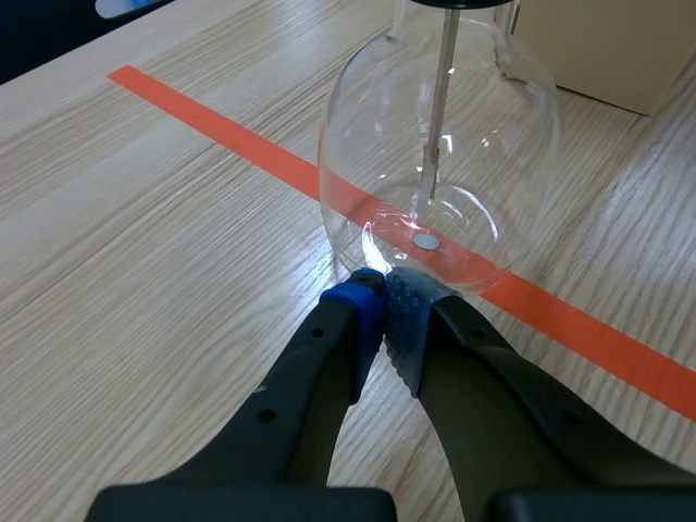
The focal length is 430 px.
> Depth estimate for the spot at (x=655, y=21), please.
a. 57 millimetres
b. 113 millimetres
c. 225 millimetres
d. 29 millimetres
c. 225 millimetres
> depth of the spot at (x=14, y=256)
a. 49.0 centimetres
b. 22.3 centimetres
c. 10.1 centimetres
b. 22.3 centimetres
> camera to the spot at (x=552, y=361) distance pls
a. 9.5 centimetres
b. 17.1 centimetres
b. 17.1 centimetres
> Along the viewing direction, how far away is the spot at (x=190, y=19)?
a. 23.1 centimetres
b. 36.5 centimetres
b. 36.5 centimetres
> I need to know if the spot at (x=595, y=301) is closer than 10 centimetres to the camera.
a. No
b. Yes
a. No
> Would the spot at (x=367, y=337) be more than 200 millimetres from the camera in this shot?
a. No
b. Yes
a. No
